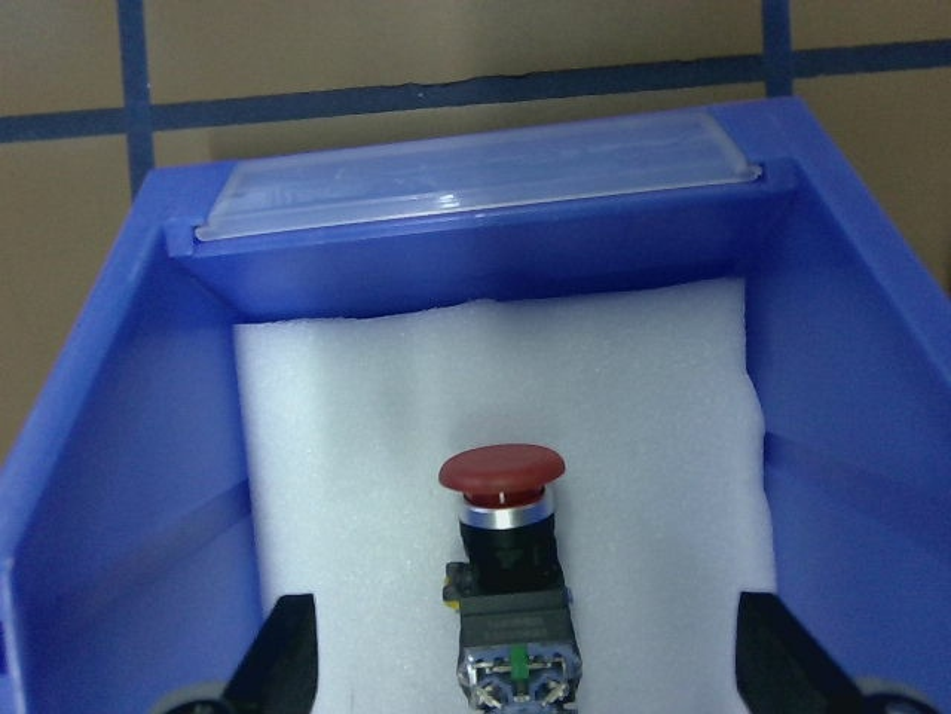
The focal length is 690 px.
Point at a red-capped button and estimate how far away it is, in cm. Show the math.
Position in the image: (502, 475)
Edge pixels: (439, 475), (559, 475)
Apparent size = 559 - 439 = 120 px
Actual size ~ 3.6 cm
Depth = focal length * actual size / apparent size = 690 * 3.6 / 120 = 20.7 cm
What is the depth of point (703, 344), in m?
0.226
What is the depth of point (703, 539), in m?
0.230
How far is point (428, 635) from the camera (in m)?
0.235
